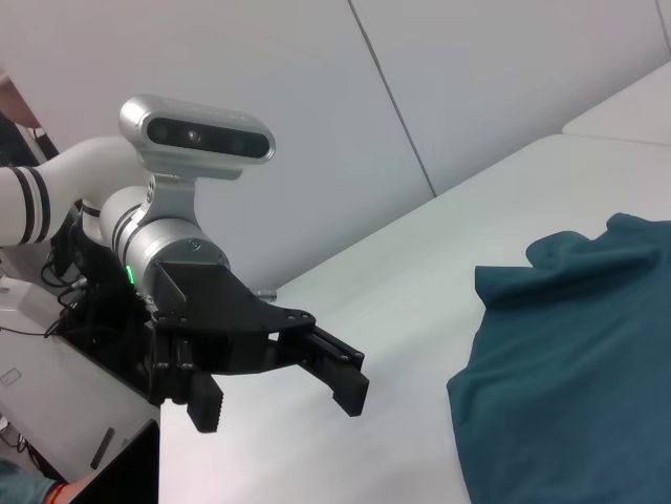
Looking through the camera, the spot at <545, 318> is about 48.0 centimeters away.
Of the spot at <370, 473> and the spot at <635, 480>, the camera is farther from the spot at <370, 473>.
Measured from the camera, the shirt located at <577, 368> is 41.3 centimeters away.
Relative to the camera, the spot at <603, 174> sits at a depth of 66.5 centimeters.
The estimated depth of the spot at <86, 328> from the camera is 173.8 centimeters.
